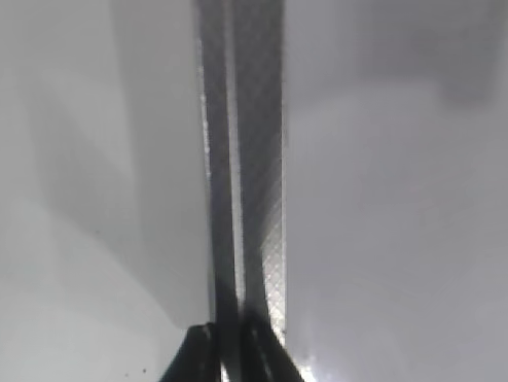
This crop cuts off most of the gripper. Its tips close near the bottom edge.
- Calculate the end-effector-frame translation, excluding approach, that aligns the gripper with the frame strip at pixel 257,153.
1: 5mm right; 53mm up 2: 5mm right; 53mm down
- 1
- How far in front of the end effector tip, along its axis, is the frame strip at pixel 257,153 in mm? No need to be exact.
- 6mm
